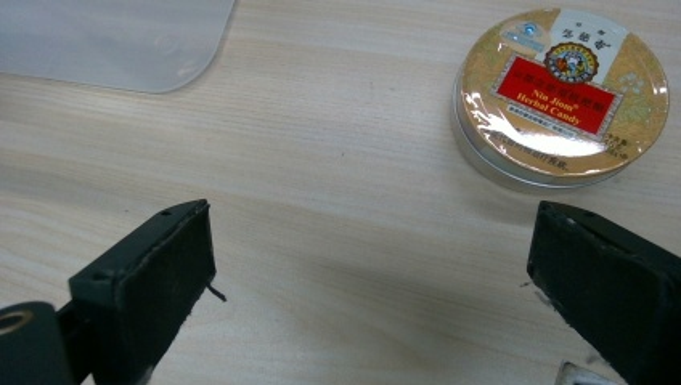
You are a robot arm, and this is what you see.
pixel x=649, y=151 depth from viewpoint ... 13.8 cm
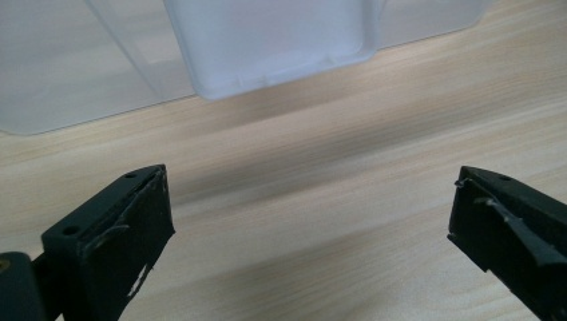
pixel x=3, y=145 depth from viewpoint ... 15.4 cm
